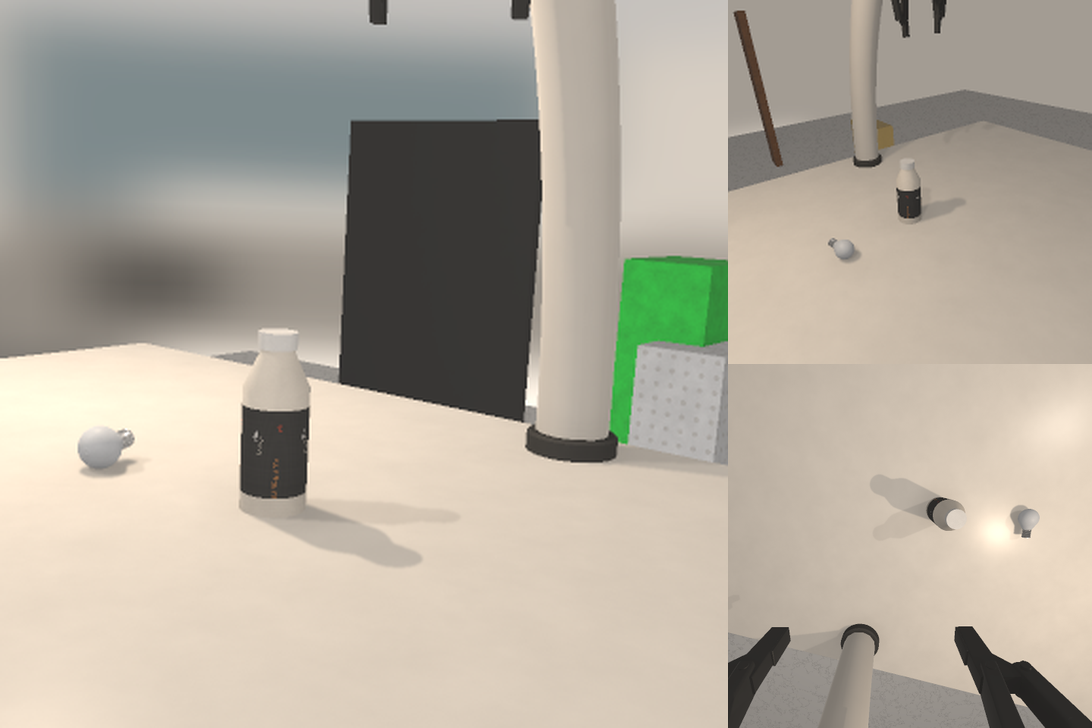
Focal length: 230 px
What's the z-distance of the bulb at pixel <1027, 521> from the camera? The depth is 471 mm.
Is the distance from the camera to point <951, 469> greater than the distance to the bottle at pixel <946, 513>? yep
is point <792, 405> further away than 600 mm from cam nope
Which one's further back, point <956, 698> or point <888, 495>? Farther: point <956, 698>
